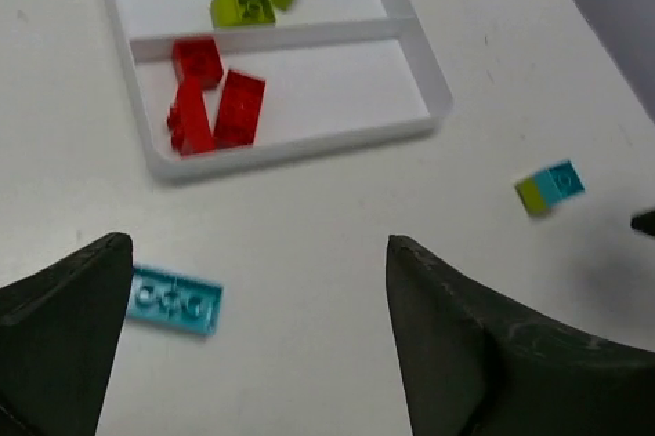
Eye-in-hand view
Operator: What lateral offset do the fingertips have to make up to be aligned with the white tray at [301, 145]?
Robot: 2.4cm right or so.
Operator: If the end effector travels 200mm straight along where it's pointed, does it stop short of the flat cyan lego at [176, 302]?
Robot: No
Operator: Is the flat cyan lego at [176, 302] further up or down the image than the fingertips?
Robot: In the image, the flat cyan lego at [176, 302] appears further down.
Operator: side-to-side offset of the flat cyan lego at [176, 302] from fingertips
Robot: Estimate: 6.0cm left.
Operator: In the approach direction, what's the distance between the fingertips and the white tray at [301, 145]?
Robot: 20.8cm ahead.
